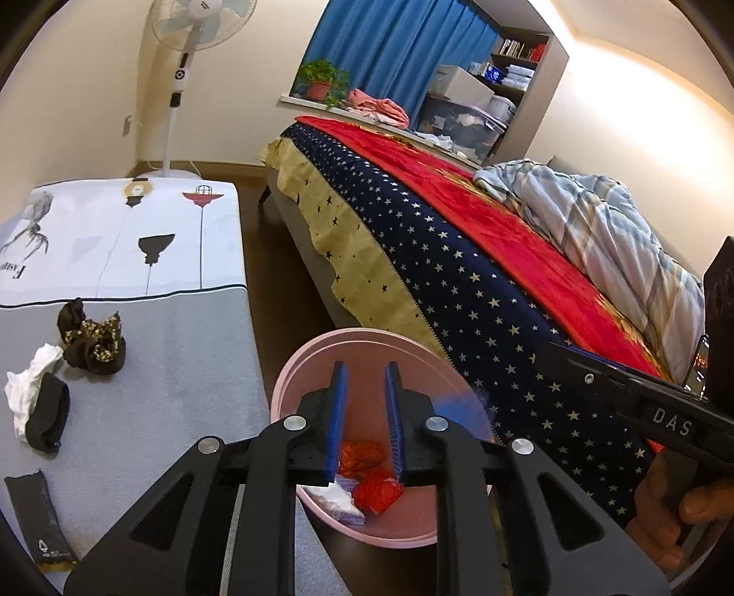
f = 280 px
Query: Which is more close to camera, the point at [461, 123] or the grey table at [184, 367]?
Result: the grey table at [184, 367]
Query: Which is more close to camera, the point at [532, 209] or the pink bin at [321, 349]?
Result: the pink bin at [321, 349]
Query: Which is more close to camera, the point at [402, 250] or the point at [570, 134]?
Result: the point at [402, 250]
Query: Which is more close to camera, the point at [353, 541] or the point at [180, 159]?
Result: the point at [353, 541]
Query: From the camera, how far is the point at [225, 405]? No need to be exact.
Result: approximately 193mm
